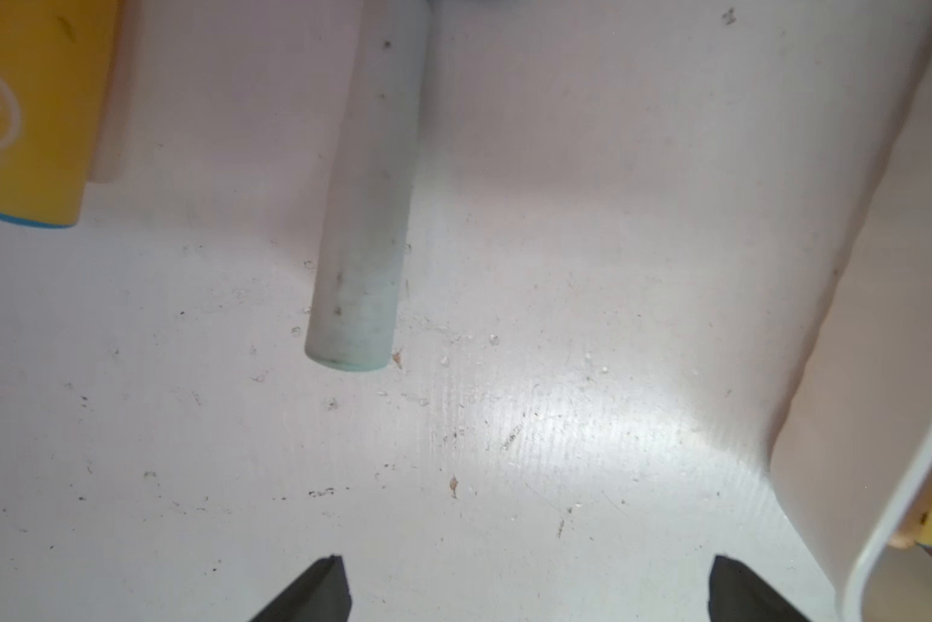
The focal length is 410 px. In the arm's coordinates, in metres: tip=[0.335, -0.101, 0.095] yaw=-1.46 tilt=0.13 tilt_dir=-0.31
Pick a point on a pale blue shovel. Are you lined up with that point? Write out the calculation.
Pale blue shovel: at (362, 215)
Where the gripper would land: (514, 407)
Error right in the picture ≈ -0.043 m
Error up in the picture ≈ 0.075 m
Picture right, in the arm's axes = (cos(yaw), sin(yaw)) = (cos(-1.46), sin(-1.46)) = (0.111, -0.994)
Picture up, in the arm's axes = (-sin(yaw), cos(yaw)) = (0.994, 0.111)
Move = error right · picture right + error up · picture up = -0.043 · (0.111, -0.994) + 0.075 · (0.994, 0.111) = (0.070, 0.051) m
Target = tip + move = (0.335, -0.101) + (0.070, 0.051) = (0.405, -0.050) m
Distance to move = √(0.070² + 0.051²) = 0.087 m
Lined up (within 0.02 m)? 0.087 ≥ 0.02, so no
